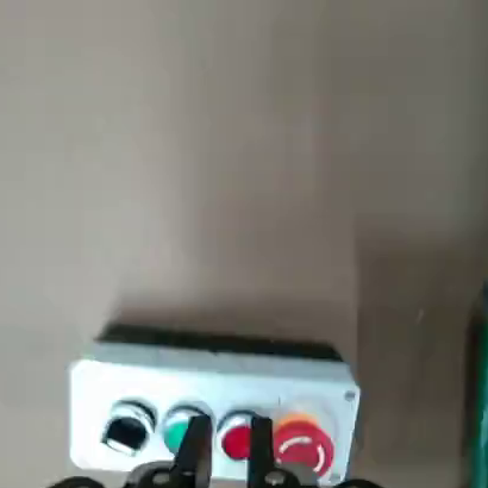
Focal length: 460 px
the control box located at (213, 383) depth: 272mm.
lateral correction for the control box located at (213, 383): Left.
